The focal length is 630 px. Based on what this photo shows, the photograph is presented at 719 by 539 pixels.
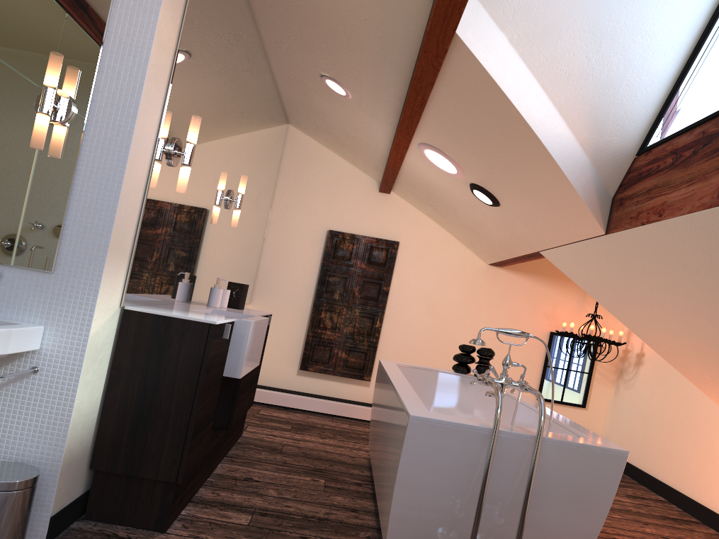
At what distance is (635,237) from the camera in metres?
2.85

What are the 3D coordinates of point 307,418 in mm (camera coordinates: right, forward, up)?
(-428, 5141, -1235)

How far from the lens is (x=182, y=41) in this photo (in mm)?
2541

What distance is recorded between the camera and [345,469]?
3.81 m

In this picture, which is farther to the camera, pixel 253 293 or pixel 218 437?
pixel 253 293

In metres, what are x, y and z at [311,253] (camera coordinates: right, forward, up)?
(-0.44, 5.69, 0.14)

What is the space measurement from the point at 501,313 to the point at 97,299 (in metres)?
4.15

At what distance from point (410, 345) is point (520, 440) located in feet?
11.3

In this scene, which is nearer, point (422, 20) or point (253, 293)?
point (422, 20)

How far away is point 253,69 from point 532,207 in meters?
1.88

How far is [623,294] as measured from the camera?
3.27 m

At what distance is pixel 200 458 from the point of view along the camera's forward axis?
107 inches

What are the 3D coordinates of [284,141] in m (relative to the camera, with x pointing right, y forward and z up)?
(-0.68, 5.71, 1.15)

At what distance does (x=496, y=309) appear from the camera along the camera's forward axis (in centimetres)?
570

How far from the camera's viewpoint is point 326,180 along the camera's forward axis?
575 centimetres

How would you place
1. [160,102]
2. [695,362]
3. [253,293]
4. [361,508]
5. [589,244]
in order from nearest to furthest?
[160,102] < [695,362] < [361,508] < [589,244] < [253,293]

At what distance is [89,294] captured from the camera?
7.21ft

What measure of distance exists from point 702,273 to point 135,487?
7.82 ft

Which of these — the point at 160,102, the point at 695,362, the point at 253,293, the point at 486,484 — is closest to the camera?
the point at 486,484

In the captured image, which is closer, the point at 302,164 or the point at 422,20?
the point at 422,20

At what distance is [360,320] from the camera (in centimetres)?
560

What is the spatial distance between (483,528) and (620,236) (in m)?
1.52

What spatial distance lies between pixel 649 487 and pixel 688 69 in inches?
129
